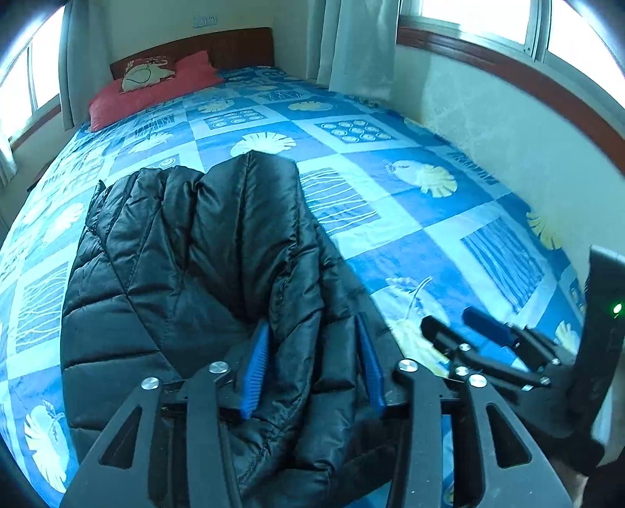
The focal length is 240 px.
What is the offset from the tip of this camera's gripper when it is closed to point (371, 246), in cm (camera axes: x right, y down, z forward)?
(7.1, -5.4, 16.4)

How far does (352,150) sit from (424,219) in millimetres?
222

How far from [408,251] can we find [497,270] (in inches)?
6.12

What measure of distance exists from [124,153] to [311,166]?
1.827 ft

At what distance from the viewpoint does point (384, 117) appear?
2.015 ft

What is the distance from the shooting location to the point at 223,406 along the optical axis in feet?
0.198

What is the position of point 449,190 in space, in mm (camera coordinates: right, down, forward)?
(253, -133, 387)

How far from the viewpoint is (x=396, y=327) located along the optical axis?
0.232 meters

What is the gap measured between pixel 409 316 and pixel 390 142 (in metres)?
0.436

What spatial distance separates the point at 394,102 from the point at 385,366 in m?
0.827

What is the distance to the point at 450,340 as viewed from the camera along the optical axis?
0.443ft

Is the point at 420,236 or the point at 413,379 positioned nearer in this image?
the point at 413,379

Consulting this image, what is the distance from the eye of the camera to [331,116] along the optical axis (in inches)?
23.23

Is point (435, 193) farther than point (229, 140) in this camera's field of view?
No

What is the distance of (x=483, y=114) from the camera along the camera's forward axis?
412 millimetres

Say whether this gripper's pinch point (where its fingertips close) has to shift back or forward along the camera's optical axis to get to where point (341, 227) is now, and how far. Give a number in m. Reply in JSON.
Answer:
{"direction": "forward", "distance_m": 0.182}

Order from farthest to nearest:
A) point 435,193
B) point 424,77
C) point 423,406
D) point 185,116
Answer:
point 185,116 → point 424,77 → point 435,193 → point 423,406

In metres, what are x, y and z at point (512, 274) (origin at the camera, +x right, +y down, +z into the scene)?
(0.310, 0.021, 0.280)

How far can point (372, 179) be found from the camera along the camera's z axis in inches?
15.19

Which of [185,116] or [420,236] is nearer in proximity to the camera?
[420,236]

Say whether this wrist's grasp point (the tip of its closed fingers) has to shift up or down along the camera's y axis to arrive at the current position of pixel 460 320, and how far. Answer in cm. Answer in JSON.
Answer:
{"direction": "down", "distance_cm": 3.5}

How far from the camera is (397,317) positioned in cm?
23.9

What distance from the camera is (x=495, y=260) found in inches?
11.61

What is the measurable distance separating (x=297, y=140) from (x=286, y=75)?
1068 mm

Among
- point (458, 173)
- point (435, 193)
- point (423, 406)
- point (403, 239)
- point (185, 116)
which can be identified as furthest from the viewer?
point (185, 116)

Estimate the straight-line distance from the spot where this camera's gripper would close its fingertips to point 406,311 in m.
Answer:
0.151

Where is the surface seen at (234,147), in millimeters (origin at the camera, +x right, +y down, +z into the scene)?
(-172, -241, 449)
